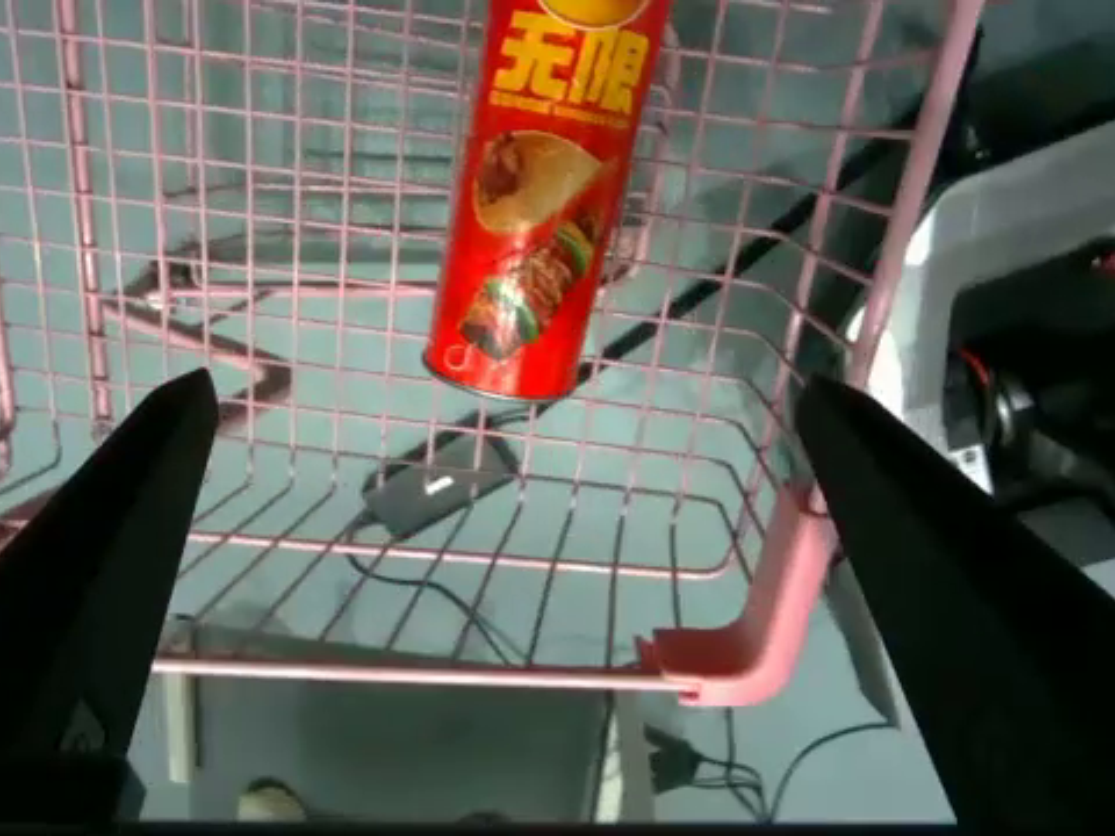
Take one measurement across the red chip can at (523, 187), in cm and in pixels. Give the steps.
True size ≈ 6.0 cm
Edges: (461, 175), (618, 205)
Size in pixels = √((618 − 461)² + (205 − 175)²) = 160 px
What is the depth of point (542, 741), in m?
1.270
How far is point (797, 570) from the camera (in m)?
0.247
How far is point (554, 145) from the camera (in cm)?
26.2
